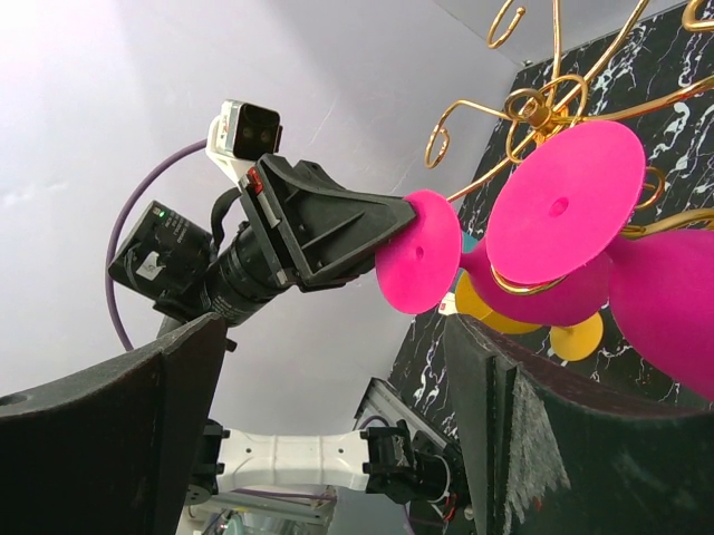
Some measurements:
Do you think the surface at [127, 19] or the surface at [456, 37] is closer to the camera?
The surface at [127, 19]

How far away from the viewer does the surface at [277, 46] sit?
76.5 cm

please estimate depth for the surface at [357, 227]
28.1 cm

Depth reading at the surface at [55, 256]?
69.8 cm

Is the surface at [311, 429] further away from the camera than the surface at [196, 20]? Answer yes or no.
Yes

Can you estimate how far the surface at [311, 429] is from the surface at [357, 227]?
72.2 cm

